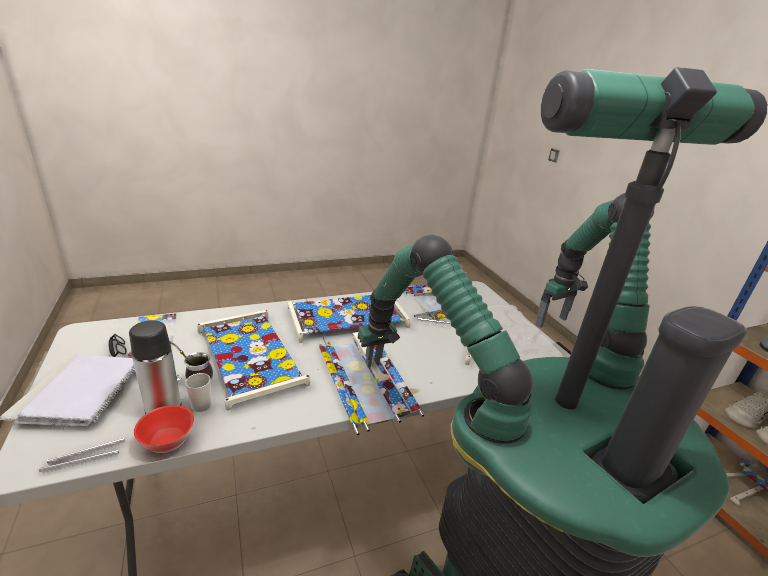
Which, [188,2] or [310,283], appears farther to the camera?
[310,283]

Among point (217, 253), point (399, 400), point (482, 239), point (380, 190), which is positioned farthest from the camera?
point (482, 239)

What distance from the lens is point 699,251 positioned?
2234 millimetres

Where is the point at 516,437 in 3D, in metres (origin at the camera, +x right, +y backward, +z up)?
(0.268, -0.866, -0.303)

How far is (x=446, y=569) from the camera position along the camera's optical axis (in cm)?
136.3

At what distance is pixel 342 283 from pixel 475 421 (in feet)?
9.257

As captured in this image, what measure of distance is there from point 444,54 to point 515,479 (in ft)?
11.148

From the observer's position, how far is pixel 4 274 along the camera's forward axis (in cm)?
223.4

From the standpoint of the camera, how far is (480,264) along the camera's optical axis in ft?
13.444

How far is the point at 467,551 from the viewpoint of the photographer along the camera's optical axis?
1235 millimetres

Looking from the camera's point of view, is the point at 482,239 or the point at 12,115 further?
the point at 482,239

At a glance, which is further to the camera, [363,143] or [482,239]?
[482,239]

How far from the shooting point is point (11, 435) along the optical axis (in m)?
1.117

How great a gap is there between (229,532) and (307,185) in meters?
2.534

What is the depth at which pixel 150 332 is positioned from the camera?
43.20 inches

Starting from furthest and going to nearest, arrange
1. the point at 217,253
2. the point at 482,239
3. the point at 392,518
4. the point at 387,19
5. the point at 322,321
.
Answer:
1. the point at 482,239
2. the point at 217,253
3. the point at 387,19
4. the point at 392,518
5. the point at 322,321

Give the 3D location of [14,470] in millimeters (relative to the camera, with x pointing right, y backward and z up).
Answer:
(-890, -1029, -439)

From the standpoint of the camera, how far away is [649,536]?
2.373ft

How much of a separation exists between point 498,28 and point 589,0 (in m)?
0.864

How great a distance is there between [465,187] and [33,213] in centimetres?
328.3

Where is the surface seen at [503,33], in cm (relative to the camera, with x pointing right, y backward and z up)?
(96.9, -346.8, 206.4)

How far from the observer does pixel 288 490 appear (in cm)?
186.6

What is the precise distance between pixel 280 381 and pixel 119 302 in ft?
7.682
